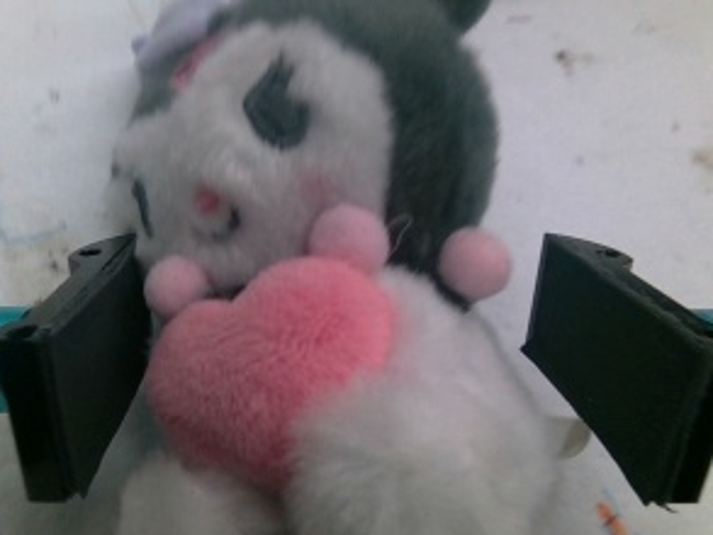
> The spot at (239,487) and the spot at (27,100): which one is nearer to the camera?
The spot at (239,487).
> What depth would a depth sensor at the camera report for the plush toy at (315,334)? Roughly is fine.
3 inches.
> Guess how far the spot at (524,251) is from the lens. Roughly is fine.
5 inches.
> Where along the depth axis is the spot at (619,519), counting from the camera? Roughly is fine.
4 inches.
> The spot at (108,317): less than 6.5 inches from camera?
Yes.
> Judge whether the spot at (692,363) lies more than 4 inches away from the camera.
No.
